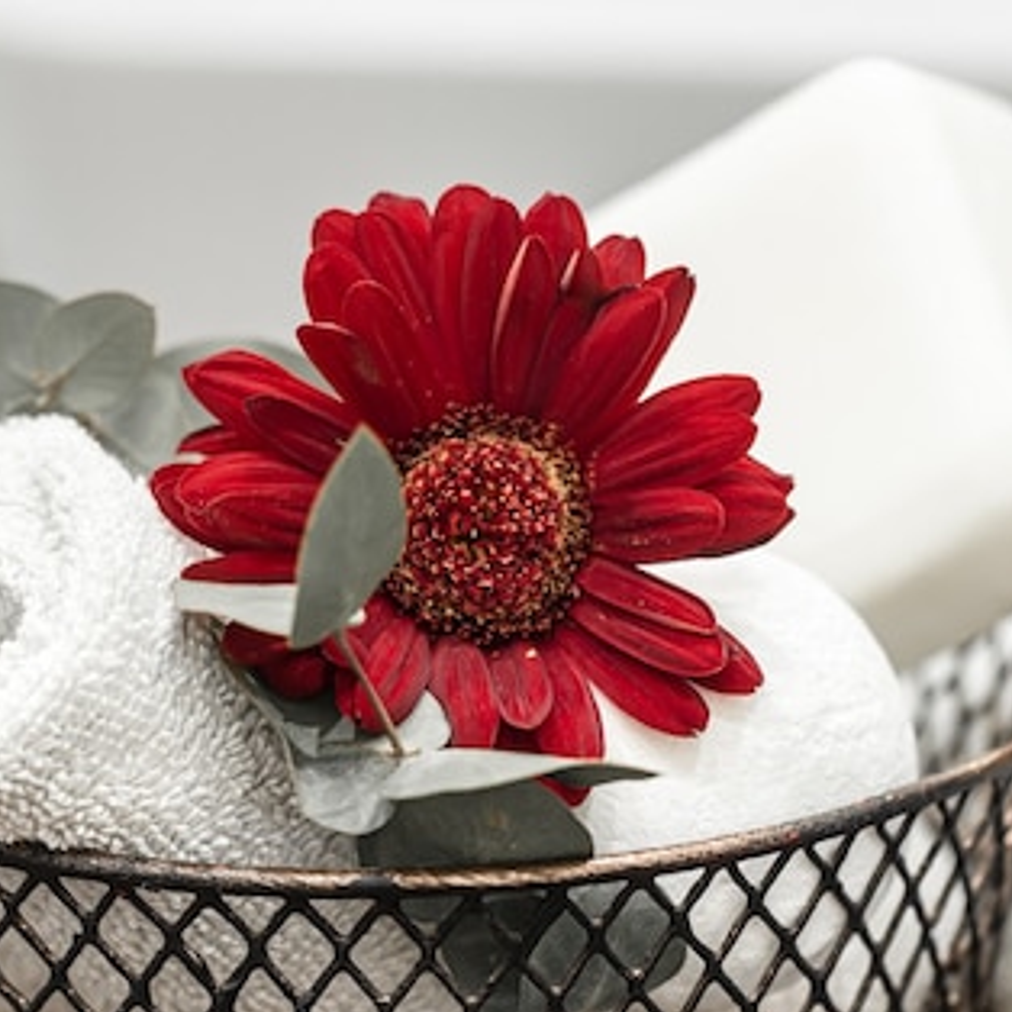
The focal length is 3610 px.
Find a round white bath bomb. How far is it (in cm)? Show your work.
Position in the image: (771, 726)
Edge pixels: (597, 852), (865, 623)
Apparent size = √((865 - 597)² + (852 - 623)²) = 353 px
Physical size ≈ 5.4 cm
Depth = focal length × physical size / apparent size = 3610 × 5.4 / 353 = 55.2 cm
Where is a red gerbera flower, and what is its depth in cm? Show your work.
Position in the image: (488, 472)
Edge pixels: (307, 304), (746, 691)
Apparent size = √((746 - 307)² + (691 - 304)²) = 585 px
Physical size ≈ 8.7 cm
Depth = focal length × physical size / apparent size = 3610 × 8.7 / 585 = 53.7 cm
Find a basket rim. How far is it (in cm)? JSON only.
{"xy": [520, 878], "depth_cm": 52.5}
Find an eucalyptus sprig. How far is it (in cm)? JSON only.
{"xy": [53, 362], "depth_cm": 59.4}
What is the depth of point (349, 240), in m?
0.532
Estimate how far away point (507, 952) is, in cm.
54.0
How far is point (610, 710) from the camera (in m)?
0.547
